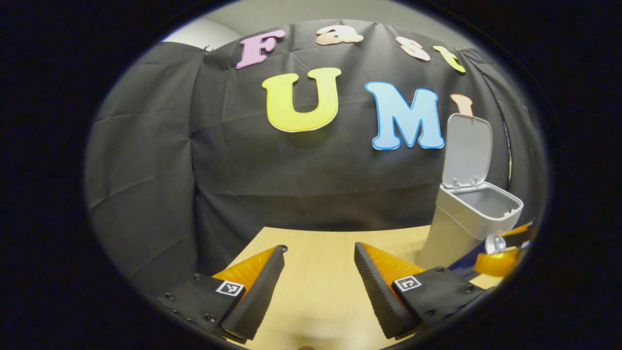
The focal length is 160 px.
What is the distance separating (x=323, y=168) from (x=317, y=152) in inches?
3.03

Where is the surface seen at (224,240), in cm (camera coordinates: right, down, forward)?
(-58.5, 47.4, 83.8)

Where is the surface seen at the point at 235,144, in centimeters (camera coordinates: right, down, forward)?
(-35.9, -17.8, 65.0)

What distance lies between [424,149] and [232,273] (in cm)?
73.1

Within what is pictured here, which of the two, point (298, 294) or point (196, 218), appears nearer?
point (298, 294)

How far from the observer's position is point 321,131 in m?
0.58

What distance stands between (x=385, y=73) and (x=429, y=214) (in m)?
0.78

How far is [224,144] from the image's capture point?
2.166ft

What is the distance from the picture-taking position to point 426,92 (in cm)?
45.4

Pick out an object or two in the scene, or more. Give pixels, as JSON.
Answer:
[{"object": "can", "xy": [494, 243]}]

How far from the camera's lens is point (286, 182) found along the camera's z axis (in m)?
0.66

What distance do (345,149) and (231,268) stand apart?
57.3 centimetres

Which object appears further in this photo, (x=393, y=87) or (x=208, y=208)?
(x=208, y=208)

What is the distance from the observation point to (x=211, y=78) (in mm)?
578

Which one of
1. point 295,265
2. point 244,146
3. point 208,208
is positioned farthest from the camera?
point 208,208

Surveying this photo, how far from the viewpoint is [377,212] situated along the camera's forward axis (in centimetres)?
63.0

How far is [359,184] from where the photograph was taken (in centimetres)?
61.3

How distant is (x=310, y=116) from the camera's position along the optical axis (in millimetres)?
573
